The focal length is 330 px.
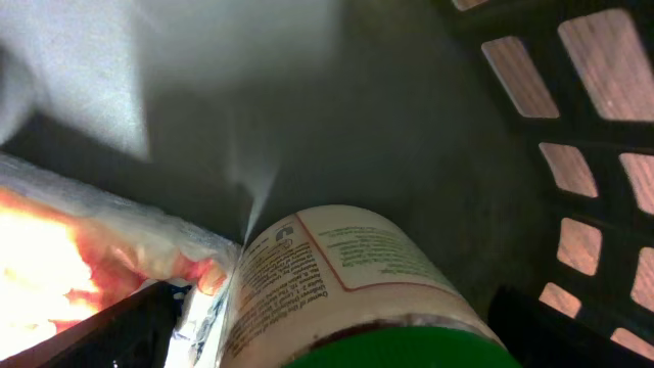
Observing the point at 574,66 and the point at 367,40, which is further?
the point at 367,40

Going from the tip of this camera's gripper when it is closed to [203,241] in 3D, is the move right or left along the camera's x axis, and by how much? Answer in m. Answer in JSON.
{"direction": "left", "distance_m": 0.035}

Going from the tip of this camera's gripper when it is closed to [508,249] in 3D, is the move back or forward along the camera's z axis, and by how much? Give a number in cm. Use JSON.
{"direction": "forward", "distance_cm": 2.2}

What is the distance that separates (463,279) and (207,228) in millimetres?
90

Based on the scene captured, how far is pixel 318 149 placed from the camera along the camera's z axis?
9.9 centimetres

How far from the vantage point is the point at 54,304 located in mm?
81

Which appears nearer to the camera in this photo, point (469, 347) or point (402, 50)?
point (469, 347)

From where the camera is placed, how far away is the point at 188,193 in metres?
0.10

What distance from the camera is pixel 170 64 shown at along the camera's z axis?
3.42 inches

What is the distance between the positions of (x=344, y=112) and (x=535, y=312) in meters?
0.07

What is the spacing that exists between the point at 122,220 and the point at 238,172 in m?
0.03

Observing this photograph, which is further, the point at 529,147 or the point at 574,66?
the point at 529,147

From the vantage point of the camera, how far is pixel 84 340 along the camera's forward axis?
0.217 feet

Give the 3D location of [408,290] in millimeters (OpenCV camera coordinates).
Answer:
(16, 21, 65)

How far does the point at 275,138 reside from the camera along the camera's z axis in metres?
0.10

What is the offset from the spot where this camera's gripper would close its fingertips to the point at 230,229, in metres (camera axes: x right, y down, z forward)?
(-0.030, -0.020, 0.008)

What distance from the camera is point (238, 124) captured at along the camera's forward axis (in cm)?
9.4

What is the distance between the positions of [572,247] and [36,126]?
162mm

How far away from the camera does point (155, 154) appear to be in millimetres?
93

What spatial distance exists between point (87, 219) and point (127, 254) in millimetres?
13

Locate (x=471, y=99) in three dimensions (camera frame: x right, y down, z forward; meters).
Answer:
(0.043, -0.025, 0.099)

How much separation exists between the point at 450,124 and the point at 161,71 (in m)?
0.08

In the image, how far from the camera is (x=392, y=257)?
0.254 ft

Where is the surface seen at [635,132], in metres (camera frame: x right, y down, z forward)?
(0.065, -0.011, 0.070)

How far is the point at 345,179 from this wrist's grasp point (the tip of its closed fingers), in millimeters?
37
